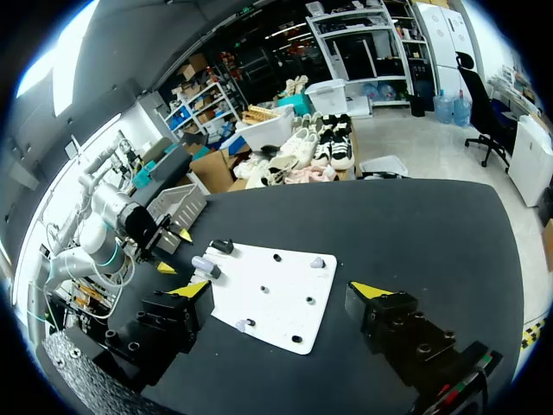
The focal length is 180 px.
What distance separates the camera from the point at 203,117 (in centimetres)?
334.7

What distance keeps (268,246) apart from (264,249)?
0.01 metres

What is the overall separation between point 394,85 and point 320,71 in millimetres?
1407

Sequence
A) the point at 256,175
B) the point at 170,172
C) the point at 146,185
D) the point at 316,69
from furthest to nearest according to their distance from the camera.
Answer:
the point at 316,69 → the point at 146,185 → the point at 170,172 → the point at 256,175

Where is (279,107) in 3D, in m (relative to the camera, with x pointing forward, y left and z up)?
(1.205, 0.006, 0.830)

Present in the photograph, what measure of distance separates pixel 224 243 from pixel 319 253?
0.647 ft

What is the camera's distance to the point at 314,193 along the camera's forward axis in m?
0.41

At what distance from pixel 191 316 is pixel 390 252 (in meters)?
0.28

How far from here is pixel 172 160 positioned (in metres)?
1.30

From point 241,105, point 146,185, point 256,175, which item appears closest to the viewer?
point 256,175

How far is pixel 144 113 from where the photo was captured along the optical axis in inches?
130.49

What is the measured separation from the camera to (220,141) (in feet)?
10.74

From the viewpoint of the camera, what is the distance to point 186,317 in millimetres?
66

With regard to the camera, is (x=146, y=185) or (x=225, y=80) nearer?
(x=146, y=185)

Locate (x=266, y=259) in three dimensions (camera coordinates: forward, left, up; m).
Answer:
(0.325, 0.025, -0.078)

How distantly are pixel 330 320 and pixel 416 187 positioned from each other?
11.89 inches

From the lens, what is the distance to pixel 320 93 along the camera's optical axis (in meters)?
1.07

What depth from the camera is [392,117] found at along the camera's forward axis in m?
1.97

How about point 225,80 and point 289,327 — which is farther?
point 225,80

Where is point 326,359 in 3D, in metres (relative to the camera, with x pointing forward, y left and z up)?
(0.181, -0.060, -0.187)

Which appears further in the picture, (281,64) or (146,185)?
(281,64)

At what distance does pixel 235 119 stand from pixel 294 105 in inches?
100.24

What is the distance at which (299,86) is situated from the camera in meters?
1.25
